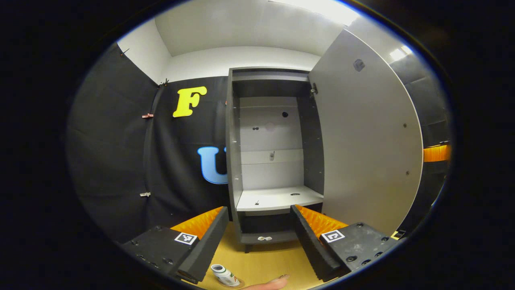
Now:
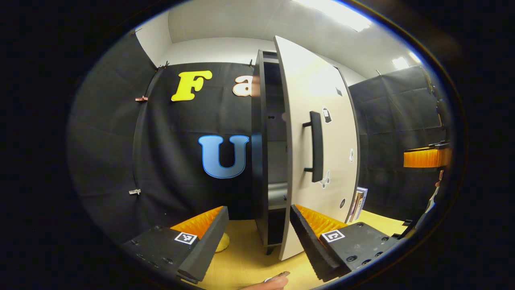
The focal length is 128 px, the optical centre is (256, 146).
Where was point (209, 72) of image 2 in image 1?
[204, 88]
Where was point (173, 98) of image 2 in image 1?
[174, 114]
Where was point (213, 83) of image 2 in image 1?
[208, 99]
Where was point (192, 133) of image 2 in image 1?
[192, 145]
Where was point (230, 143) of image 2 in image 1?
[224, 153]
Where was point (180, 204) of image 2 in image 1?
[185, 206]
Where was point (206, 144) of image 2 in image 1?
[204, 154]
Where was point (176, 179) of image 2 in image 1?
[180, 184]
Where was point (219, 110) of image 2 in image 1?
[214, 124]
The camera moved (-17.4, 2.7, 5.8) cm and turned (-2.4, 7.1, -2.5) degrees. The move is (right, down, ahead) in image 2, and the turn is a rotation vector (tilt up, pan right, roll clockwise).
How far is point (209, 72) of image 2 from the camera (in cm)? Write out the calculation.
In image 1: (204, 88)
Lens distortion: too large to triangulate
Estimated depth ≈ 82.9 cm
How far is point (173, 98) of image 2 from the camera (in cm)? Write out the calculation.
In image 1: (174, 114)
Lens distortion: too large to triangulate
Estimated depth ≈ 74.0 cm
